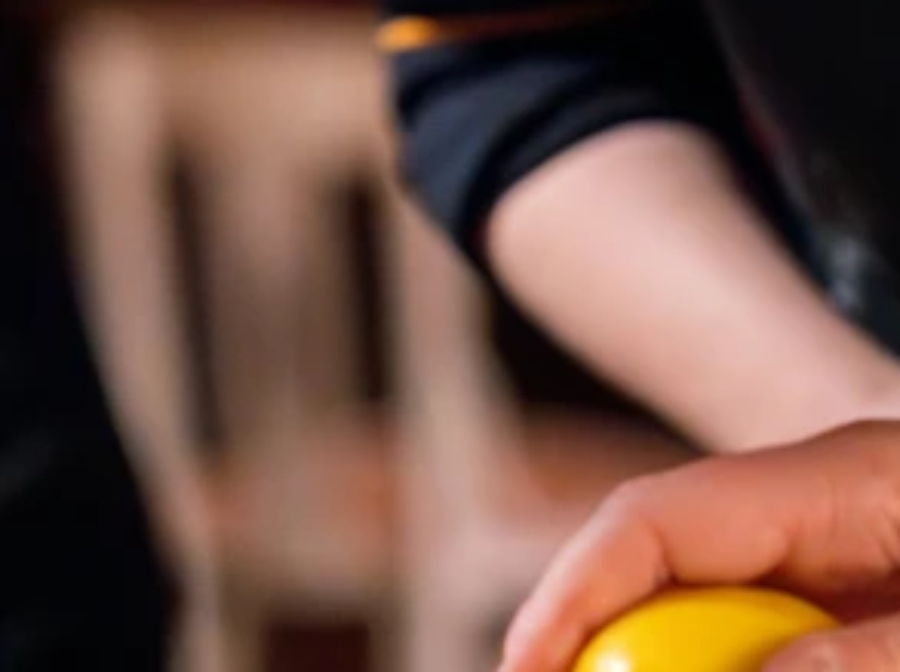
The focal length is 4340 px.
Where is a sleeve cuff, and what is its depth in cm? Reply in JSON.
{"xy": [536, 108], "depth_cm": 121.0}
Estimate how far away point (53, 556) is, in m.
1.46
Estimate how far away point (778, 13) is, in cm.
110.7
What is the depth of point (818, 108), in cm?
111.9
